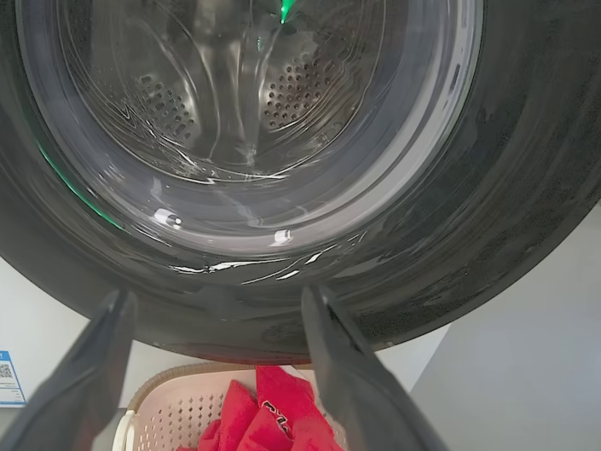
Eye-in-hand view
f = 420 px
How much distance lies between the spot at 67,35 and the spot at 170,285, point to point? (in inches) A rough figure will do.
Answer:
8 in
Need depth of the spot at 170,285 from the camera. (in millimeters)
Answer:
340 mm
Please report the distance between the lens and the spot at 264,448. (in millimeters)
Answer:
356 mm
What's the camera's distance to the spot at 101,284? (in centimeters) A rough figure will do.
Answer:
32 cm
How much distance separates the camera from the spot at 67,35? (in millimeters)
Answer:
264 mm
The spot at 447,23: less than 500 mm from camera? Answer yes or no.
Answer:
yes
